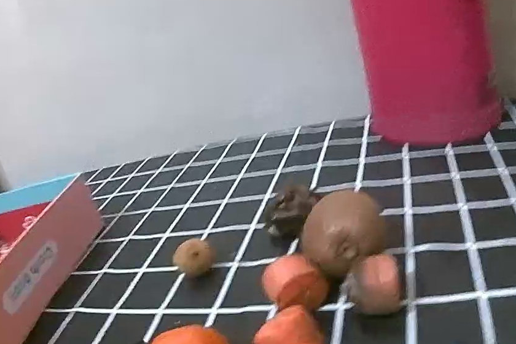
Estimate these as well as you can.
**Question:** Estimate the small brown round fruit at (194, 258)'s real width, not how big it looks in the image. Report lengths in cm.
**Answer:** The small brown round fruit at (194, 258): about 2.6 cm.

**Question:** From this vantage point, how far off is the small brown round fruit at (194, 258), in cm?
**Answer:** Its depth is about 29.8 cm.

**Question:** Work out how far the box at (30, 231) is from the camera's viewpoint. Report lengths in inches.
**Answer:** Somewhere near 12.0 in.

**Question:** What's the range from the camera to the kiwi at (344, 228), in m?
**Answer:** The camera is 0.246 m from the kiwi at (344, 228).

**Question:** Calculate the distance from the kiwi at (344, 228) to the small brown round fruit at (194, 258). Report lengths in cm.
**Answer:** Estimated: 10.9 cm.

